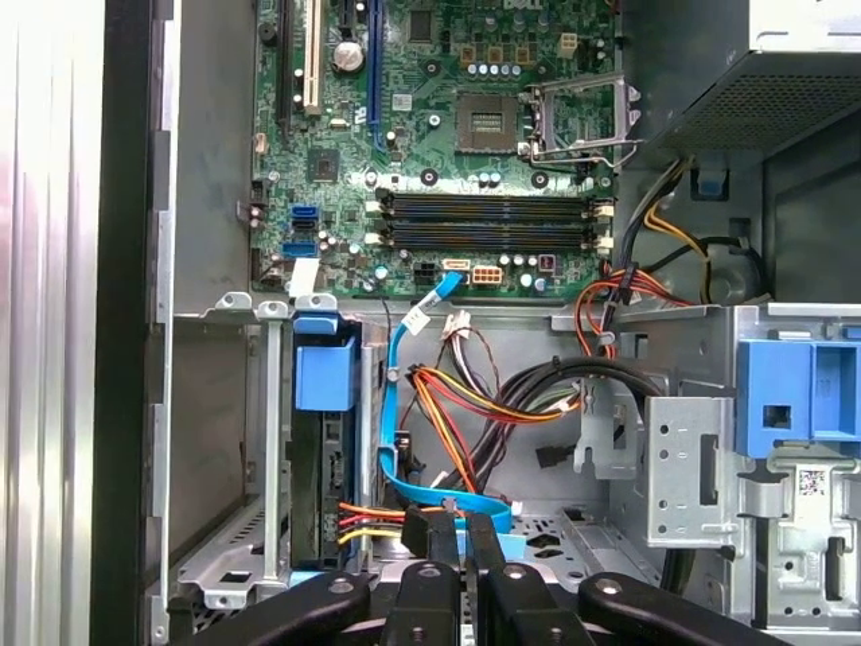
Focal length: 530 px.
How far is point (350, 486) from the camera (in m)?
0.233
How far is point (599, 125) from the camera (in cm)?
35.7
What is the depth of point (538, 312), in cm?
36.7
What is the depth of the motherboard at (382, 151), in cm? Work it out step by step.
Physical size ~ 23.6 cm
Opposite edges: (254, 151), (611, 151)
Apparent size = 611 - 254 = 357 px
Depth = focal length * physical size / apparent size = 530 * 23.6 / 357 = 35.0 cm
